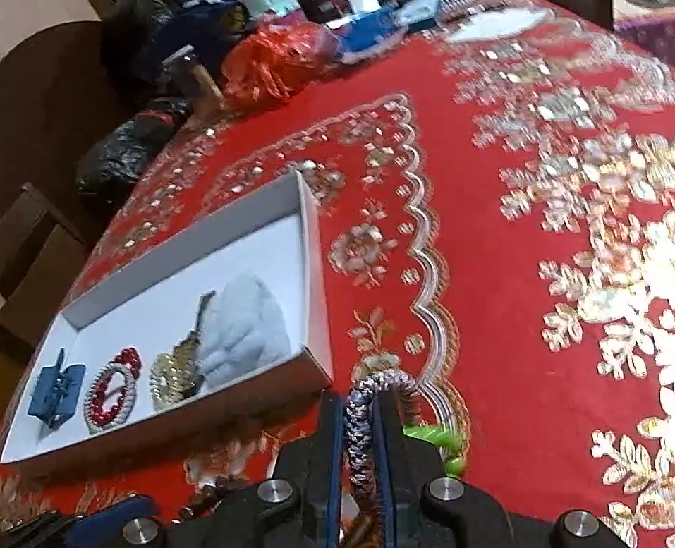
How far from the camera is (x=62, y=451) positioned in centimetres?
26.1

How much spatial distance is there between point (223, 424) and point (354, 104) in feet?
1.46

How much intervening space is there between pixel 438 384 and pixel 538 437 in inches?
2.30

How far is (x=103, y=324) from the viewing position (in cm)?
43.5

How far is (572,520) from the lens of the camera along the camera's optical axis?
0.201 ft

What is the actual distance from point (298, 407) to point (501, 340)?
0.12 meters

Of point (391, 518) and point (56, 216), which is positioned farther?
point (56, 216)

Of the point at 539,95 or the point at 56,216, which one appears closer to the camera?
the point at 539,95

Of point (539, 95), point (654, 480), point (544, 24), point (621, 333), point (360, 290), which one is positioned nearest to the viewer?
point (654, 480)

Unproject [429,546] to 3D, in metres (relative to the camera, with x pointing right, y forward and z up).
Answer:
(0.016, 0.064, -0.048)

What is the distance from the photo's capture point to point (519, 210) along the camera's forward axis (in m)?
0.27

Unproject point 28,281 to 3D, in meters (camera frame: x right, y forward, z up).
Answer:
(-0.729, 0.840, -0.007)

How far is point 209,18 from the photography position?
31.58 inches

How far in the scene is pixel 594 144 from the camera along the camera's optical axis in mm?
276

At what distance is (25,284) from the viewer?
2.722 ft

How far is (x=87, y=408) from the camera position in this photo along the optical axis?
306 millimetres

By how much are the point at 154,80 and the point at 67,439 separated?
33.91 inches

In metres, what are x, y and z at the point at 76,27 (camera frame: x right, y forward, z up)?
(-0.978, 1.225, 0.935)

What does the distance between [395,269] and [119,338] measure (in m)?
0.28

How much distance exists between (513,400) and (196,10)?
96.4 centimetres

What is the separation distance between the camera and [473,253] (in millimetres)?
259

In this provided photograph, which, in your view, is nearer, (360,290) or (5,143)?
(360,290)

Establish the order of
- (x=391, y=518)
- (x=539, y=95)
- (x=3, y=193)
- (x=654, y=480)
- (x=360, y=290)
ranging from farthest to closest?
(x=3, y=193) → (x=539, y=95) → (x=360, y=290) → (x=654, y=480) → (x=391, y=518)
